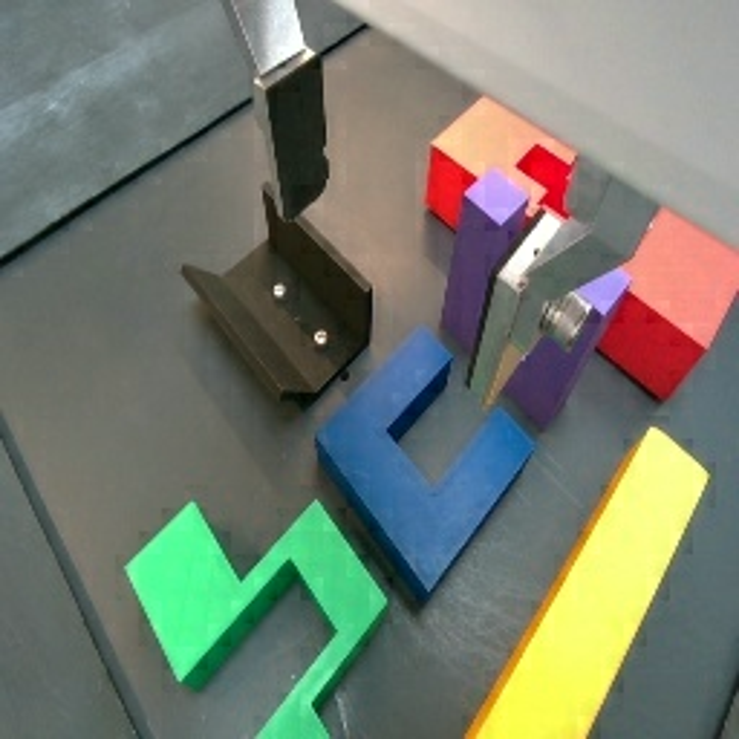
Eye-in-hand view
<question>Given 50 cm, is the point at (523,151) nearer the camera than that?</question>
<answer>yes</answer>
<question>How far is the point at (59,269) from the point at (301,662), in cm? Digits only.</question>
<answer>32.2</answer>
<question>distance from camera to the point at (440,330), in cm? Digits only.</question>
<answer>35.8</answer>
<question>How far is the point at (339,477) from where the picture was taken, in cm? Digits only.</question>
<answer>28.6</answer>
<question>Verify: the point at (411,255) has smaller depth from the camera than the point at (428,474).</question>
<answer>no</answer>
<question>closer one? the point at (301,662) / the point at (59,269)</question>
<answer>point at (301,662)</answer>
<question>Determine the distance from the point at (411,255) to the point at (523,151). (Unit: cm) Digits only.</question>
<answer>11.2</answer>
